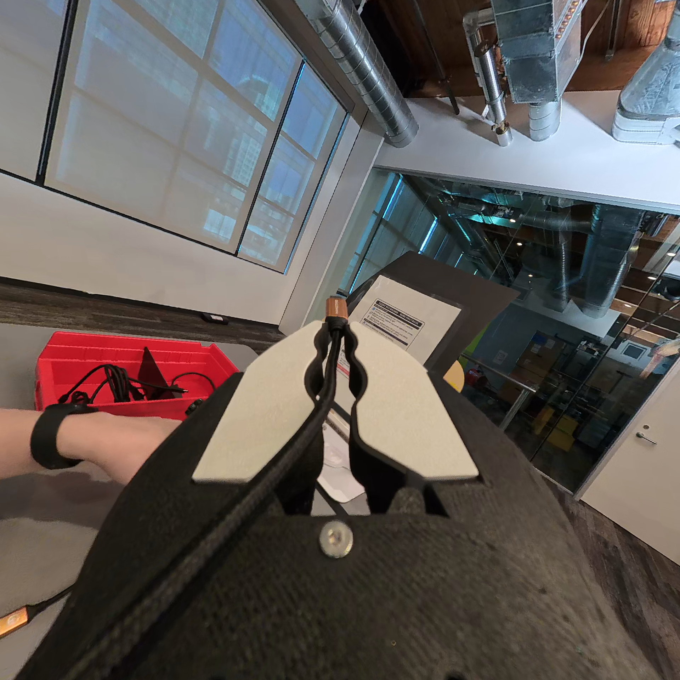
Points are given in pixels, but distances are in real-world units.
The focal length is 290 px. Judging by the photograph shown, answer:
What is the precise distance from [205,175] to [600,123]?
10.848 feet

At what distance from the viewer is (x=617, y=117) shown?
1.958 m

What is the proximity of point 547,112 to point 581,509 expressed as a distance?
3578mm

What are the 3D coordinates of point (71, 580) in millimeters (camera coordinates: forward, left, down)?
(293, 276, 247)

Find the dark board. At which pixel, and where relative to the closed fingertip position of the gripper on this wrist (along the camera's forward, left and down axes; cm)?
[460,290], offset (45.7, -25.5, -9.7)

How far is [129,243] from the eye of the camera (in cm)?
249.3

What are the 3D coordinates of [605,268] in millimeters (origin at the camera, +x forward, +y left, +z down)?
(4439, -4130, -1110)

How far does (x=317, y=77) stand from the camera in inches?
117.04

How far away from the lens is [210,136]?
2592 millimetres

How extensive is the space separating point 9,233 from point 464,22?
3466 mm

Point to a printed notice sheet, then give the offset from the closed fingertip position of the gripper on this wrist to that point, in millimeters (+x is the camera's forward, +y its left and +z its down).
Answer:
(397,326), offset (432, -118, -21)

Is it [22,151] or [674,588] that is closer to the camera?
[22,151]

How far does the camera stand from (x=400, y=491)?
0.203 ft

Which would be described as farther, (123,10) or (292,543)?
(123,10)

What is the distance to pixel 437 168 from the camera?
2.958 metres

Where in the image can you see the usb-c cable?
(330, 362)

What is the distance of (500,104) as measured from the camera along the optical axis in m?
2.187

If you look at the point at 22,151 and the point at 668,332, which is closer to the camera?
the point at 22,151

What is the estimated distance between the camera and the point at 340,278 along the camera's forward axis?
156.19 inches

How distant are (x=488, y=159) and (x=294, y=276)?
2472 millimetres
